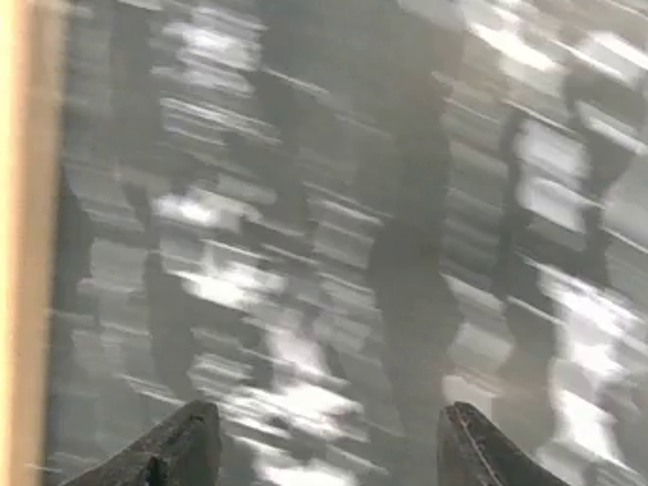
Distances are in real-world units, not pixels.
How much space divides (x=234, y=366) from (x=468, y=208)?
0.104 meters

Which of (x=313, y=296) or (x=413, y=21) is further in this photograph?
(x=313, y=296)

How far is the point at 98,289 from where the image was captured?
0.312m

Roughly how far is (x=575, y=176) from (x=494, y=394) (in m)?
0.078

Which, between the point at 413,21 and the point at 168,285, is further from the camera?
the point at 168,285

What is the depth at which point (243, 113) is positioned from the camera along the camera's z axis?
0.934 feet

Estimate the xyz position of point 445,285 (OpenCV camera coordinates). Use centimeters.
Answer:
(4.1, 1.5, 27.5)

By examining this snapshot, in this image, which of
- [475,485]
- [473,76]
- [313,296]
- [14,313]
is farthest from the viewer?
[14,313]

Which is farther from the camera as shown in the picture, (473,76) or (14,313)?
(14,313)

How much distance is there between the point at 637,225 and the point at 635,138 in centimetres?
2.7

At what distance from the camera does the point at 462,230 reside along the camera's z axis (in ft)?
0.887

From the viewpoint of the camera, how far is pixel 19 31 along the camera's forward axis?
0.985 ft

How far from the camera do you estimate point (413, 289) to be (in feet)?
0.912

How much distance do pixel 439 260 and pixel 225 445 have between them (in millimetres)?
110

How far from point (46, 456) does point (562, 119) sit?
9.37 inches

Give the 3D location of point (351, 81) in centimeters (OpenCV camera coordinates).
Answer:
(0.9, -5.2, 27.3)

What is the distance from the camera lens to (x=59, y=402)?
32.5cm

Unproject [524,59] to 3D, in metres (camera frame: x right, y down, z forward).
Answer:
(0.063, -0.056, 0.257)

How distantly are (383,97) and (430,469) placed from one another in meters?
0.131

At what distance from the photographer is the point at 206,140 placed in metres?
0.290

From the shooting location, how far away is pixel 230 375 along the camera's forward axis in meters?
0.302

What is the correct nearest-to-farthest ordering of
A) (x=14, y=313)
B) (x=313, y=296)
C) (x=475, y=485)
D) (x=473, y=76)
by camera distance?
(x=475, y=485)
(x=473, y=76)
(x=313, y=296)
(x=14, y=313)

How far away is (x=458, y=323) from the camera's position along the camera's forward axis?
10.84 inches
